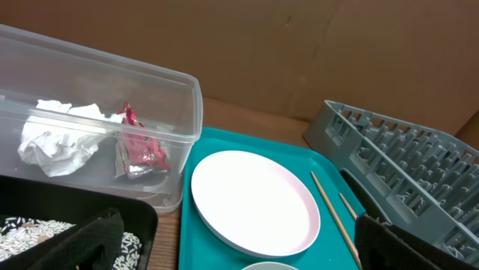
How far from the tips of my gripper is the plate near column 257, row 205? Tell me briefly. Roughly 10.2 in.
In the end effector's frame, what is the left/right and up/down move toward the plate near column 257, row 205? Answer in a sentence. The gripper should go 0.9 in to the right and 6.6 in down.
